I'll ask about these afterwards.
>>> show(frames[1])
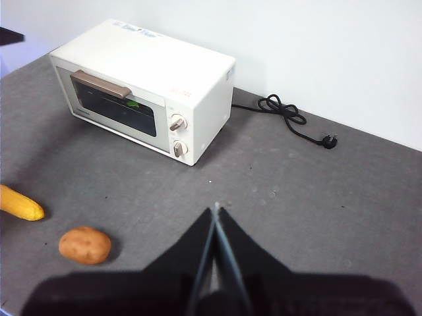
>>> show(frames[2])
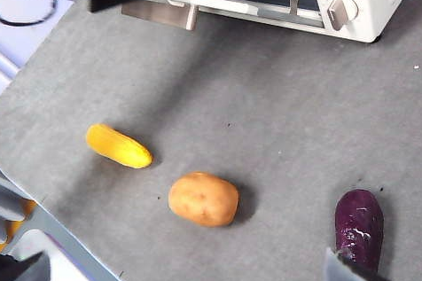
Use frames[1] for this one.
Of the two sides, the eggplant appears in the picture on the left.
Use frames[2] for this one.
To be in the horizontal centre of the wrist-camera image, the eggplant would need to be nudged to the left.
